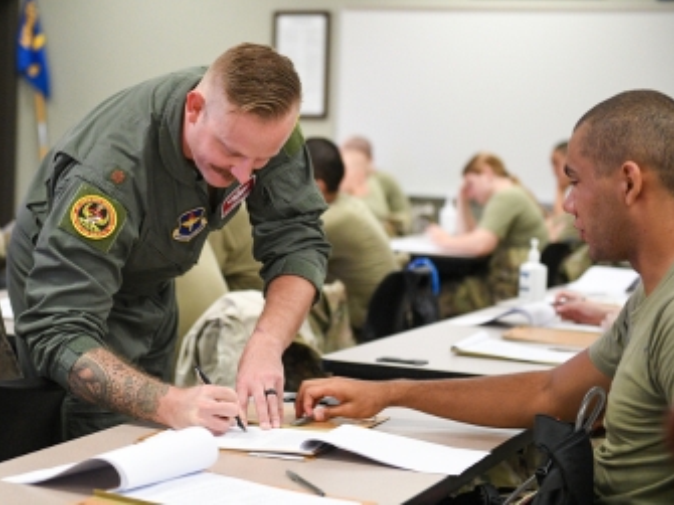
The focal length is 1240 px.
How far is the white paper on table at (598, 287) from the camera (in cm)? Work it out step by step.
Edge pixels: (568, 284), (627, 297)
True size across the view ≈ 22.8 cm
Size in the image = sqrt((627 - 568)^2 + (297 - 284)^2) = 60 px
Distance = focal length * true size / size in the image = 1240 * 22.8 / 60 = 471.2 cm
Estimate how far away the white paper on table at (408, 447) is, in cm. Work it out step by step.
Edge pixels: (317, 435), (472, 465)
True size across the view ≈ 26.1 cm
Size in the image = sqrt((472 - 317)^2 + (465 - 435)^2) = 158 px
Distance = focal length * true size / size in the image = 1240 * 26.1 / 158 = 204.8 cm
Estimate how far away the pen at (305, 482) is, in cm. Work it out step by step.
Edge pixels: (285, 471), (326, 495)
True size across the view ≈ 7.0 cm
Size in the image = sqrt((326 - 285)^2 + (495 - 471)^2) = 48 px
Distance = focal length * true size / size in the image = 1240 * 7.0 / 48 = 180.8 cm
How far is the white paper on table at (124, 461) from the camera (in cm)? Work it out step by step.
Edge pixels: (15, 483), (206, 429)
True size across the view ≈ 29.0 cm
Size in the image = sqrt((206 - 15)^2 + (483 - 429)^2) = 198 px
Distance = focal length * true size / size in the image = 1240 * 29.0 / 198 = 181.6 cm
